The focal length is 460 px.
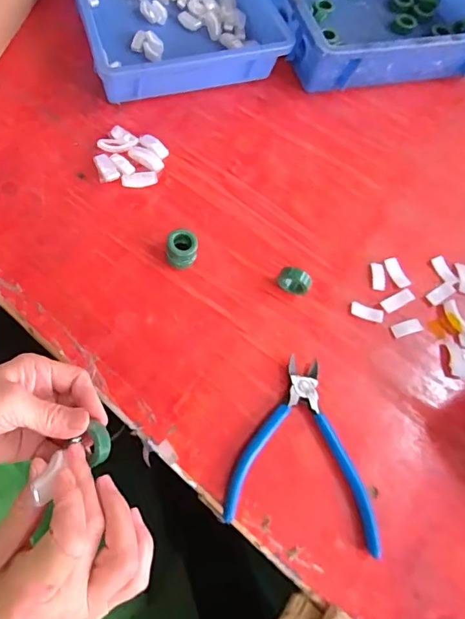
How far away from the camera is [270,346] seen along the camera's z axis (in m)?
0.474

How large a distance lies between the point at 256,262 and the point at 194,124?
196 millimetres

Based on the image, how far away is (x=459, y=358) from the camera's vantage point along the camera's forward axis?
51.4 centimetres

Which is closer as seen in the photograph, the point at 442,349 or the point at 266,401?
the point at 266,401

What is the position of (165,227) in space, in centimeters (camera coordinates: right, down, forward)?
(-7.8, -9.5, 48.2)

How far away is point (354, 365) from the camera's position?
49.0 cm

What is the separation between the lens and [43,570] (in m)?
0.252

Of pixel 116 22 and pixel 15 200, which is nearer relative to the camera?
pixel 15 200

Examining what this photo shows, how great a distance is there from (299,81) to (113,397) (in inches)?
18.20

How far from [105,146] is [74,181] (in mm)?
55

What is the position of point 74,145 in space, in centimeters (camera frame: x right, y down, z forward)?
(-19.1, -20.0, 49.2)

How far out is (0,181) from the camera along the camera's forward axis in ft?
1.493

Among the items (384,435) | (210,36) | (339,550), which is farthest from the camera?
(210,36)

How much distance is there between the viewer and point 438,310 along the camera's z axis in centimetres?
52.8

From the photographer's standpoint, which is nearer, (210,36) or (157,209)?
(157,209)

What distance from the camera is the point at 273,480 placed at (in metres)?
0.435

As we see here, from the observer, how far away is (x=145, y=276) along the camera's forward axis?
46.3cm

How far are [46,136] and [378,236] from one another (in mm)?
397

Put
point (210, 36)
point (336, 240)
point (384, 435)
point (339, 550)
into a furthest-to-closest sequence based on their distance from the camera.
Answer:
point (210, 36) → point (336, 240) → point (384, 435) → point (339, 550)

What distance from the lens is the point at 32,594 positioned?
0.822 ft

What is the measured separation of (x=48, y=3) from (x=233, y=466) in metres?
0.647

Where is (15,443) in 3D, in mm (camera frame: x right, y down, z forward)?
(-164, 95, 328)

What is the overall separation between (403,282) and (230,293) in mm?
177
